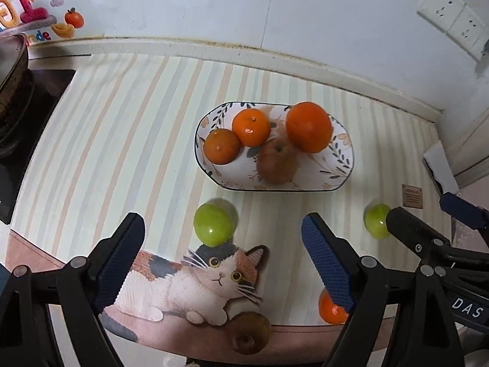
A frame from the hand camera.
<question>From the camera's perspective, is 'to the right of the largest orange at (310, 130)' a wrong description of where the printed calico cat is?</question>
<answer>Yes.</answer>
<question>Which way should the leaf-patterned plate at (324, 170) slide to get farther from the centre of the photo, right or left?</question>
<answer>Right.</answer>
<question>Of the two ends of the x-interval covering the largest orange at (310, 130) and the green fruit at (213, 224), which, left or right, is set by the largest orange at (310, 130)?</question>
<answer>Right.</answer>
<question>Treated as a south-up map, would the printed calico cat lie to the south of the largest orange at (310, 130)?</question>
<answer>No.</answer>
